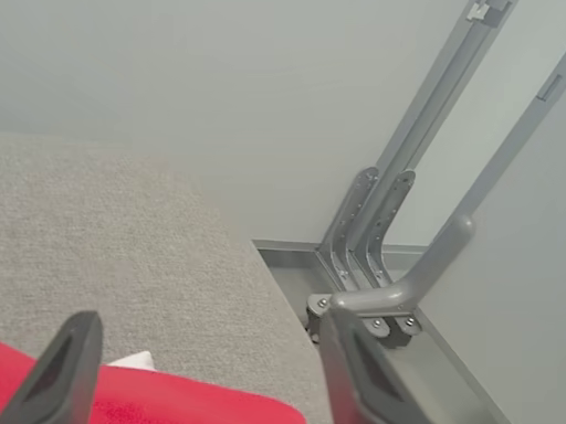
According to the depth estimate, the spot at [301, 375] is 29cm from the camera.
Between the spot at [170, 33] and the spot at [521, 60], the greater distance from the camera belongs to the spot at [521, 60].
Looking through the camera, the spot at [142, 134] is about 71cm away.
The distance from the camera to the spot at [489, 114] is 87cm.
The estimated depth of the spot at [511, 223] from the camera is 70cm.
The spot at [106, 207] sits 35cm from the camera.
